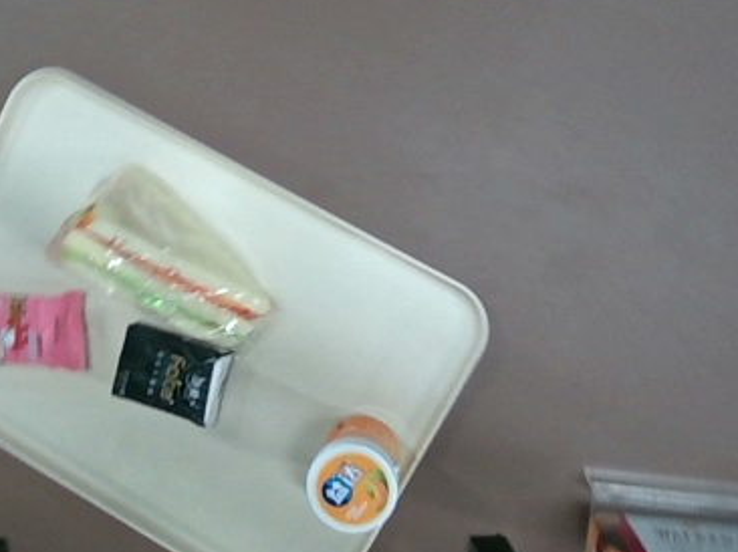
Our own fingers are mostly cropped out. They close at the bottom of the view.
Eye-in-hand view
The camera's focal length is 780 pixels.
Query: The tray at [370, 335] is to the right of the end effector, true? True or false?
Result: True
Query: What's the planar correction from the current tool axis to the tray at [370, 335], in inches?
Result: Right by 2.3 inches; down by 1.4 inches
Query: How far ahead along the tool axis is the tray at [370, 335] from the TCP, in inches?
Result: ~14.9 inches
